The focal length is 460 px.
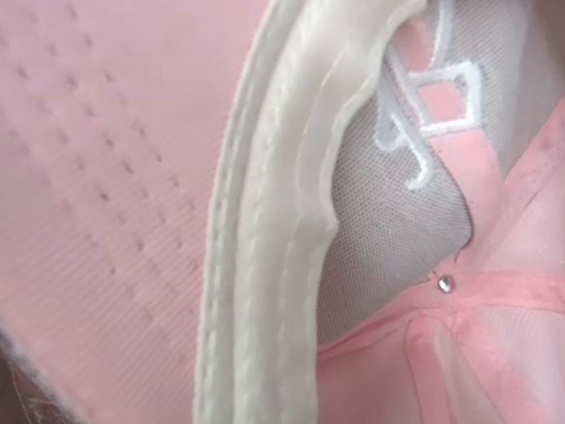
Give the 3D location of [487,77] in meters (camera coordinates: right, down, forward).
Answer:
(0.054, -0.033, 0.121)

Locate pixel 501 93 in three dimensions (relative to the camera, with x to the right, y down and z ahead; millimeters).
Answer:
(60, -30, 126)

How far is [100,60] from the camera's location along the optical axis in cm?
6.4

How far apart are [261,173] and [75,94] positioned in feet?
0.089

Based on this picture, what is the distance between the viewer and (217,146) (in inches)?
2.76

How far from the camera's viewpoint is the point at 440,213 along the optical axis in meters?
0.137

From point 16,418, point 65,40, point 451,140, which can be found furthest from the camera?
point 16,418

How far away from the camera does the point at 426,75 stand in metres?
0.115

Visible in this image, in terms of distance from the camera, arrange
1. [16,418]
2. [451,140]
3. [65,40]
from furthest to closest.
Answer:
[16,418]
[451,140]
[65,40]

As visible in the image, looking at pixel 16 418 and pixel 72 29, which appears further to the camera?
pixel 16 418

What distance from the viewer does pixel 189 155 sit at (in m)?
0.069

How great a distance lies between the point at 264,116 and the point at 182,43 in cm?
1.5

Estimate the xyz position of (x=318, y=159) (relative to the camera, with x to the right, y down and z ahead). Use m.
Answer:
(0.006, -0.008, 0.082)

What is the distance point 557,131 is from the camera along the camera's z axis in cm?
14.5

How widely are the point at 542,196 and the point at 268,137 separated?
131mm

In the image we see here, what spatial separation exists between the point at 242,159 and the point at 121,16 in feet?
0.079

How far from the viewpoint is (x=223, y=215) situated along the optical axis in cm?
7.0

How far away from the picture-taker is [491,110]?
128mm

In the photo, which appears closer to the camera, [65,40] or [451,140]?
[65,40]

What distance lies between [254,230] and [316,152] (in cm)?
1.9

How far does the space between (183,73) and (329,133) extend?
27mm

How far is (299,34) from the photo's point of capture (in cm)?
7.4
